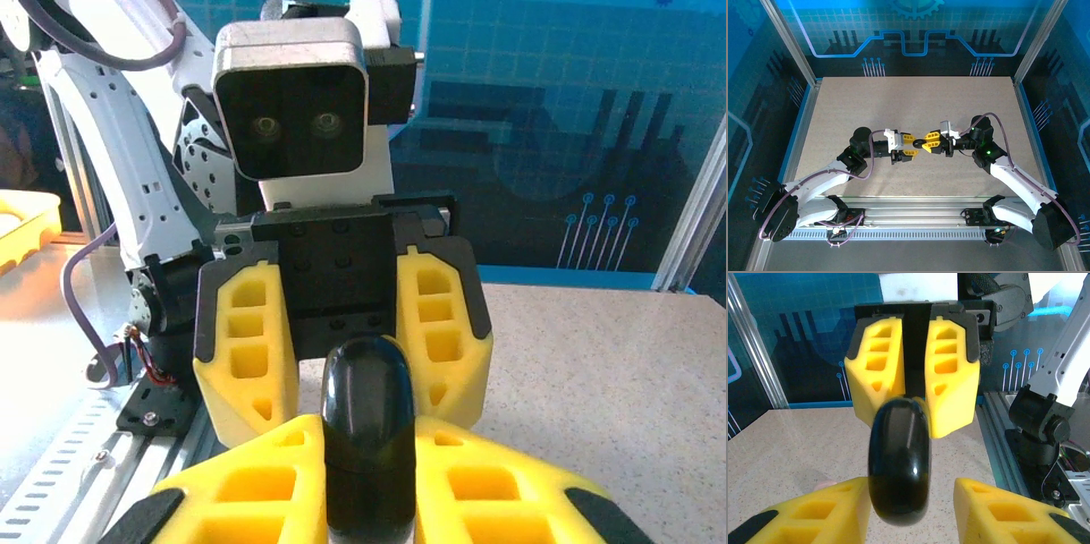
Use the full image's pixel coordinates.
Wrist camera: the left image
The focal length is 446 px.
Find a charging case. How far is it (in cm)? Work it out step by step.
Location: (365, 392)
Endpoints: (325, 439), (413, 439)
Size in pixels = 413 - 325 = 88 px
Actual size ≈ 1.7 cm
Depth = focal length × actual size / size in pixels = 446 × 1.7 / 88 = 8.6 cm
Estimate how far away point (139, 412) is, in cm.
43.7
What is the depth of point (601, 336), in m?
0.621
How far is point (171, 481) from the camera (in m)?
0.066
